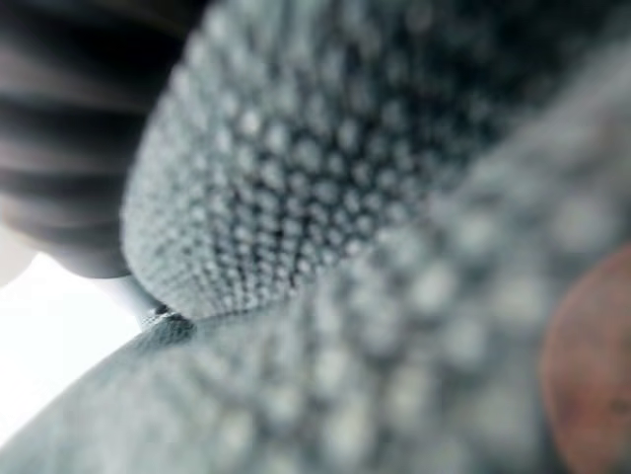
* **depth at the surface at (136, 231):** 6.9 centimetres
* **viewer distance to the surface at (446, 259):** 4.9 centimetres
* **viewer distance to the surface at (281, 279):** 6.5 centimetres
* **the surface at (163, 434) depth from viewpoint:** 4.9 centimetres
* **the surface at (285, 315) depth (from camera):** 6.1 centimetres
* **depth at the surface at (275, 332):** 5.9 centimetres
